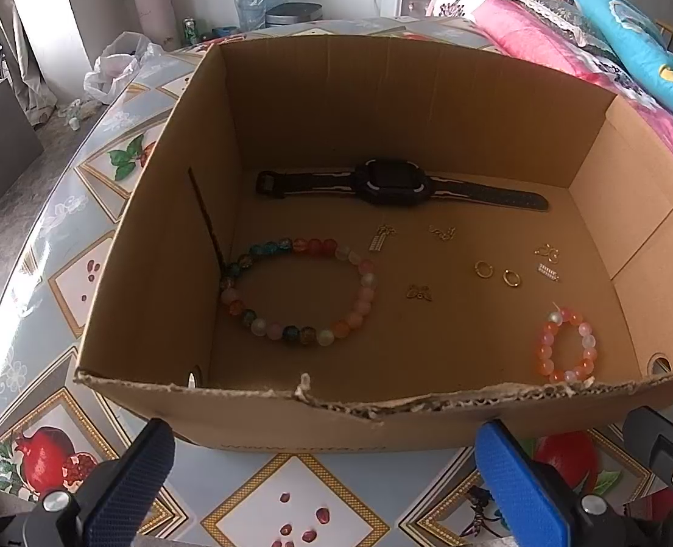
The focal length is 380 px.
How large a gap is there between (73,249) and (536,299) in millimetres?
342

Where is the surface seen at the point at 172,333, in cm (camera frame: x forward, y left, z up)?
(14.2, 6.8, -2.3)

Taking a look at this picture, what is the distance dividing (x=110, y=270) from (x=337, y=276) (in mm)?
148

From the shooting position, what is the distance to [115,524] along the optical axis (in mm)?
57

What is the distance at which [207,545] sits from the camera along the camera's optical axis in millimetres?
140

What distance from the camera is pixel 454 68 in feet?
0.723

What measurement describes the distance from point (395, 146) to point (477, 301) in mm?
131

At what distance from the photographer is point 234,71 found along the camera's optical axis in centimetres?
21.8

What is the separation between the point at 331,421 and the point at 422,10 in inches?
83.07

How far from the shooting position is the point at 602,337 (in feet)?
0.697

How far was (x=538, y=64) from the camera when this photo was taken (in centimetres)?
20.8

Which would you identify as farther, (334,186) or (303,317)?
(334,186)

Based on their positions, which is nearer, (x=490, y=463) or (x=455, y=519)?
(x=490, y=463)

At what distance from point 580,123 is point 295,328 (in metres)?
0.272

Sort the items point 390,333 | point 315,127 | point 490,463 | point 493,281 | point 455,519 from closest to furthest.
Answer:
point 490,463
point 455,519
point 390,333
point 493,281
point 315,127

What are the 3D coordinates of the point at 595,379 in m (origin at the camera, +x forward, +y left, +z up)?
(0.195, -0.171, -0.062)

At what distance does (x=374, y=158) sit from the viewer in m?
0.281

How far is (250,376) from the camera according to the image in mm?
193

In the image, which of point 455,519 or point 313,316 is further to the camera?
point 313,316

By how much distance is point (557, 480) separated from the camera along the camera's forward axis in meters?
0.067

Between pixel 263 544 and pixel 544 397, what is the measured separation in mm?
146

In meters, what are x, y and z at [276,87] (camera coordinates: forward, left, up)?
(0.231, 0.039, 0.128)

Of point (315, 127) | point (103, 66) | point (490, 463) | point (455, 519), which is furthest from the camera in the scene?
point (103, 66)
